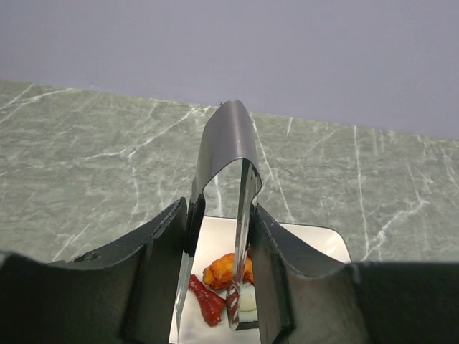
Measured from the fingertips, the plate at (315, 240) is 29.0 cm away.
